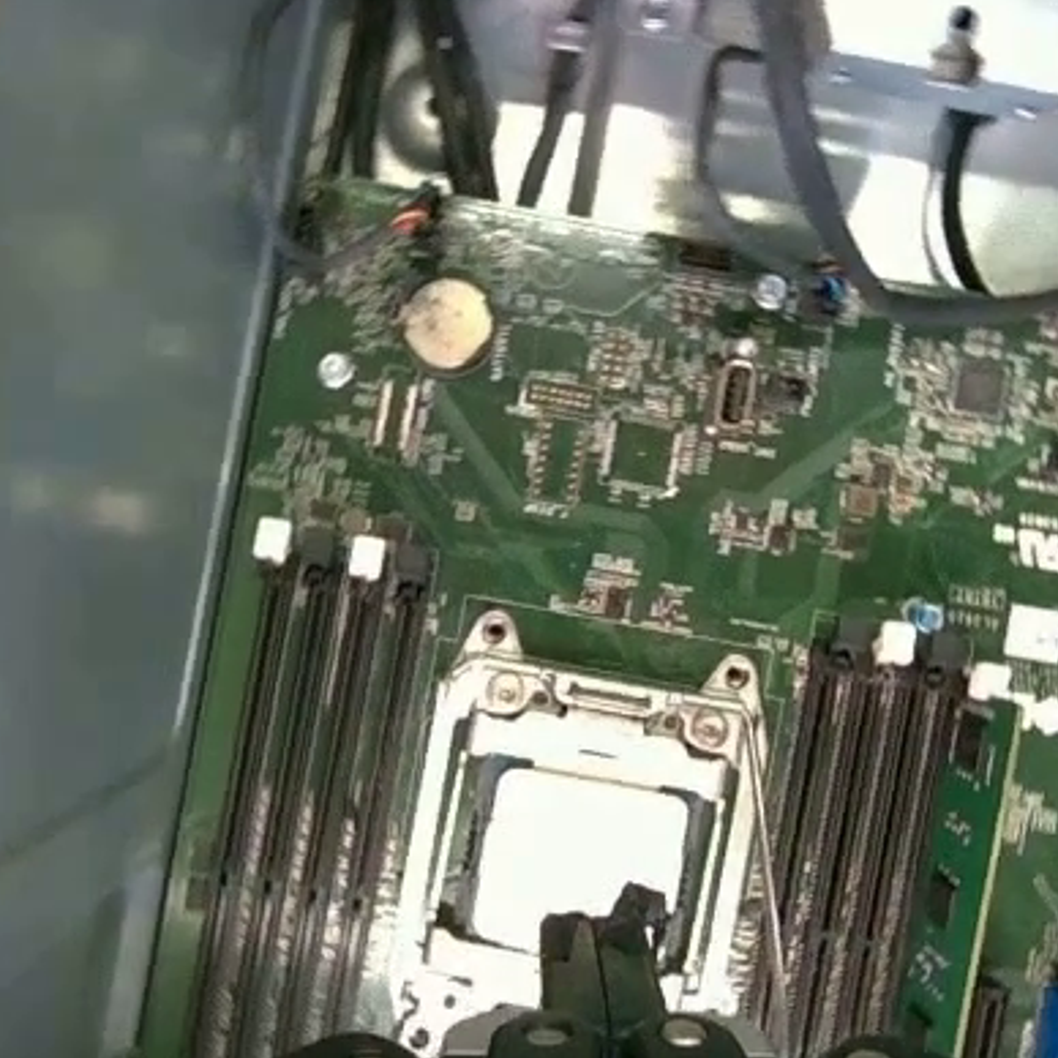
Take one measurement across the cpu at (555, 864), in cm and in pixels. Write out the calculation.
Real size: about 4.4 cm
Edges: (482, 851), (678, 886)
Apparent size = sqrt((678 - 482)^2 + (886 - 851)^2) = 199 px
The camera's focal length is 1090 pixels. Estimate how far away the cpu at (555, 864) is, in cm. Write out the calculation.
Distance = focal length * real size / apparent size = 1090 * 4.4 / 199 = 24.1 cm
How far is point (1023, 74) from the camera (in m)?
0.17
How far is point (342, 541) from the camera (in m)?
0.25
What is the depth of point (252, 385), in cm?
24.5
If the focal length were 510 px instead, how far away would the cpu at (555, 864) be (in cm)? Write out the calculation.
Distance = focal length * real size / apparent size = 510 * 4.4 / 199 = 11.3 cm
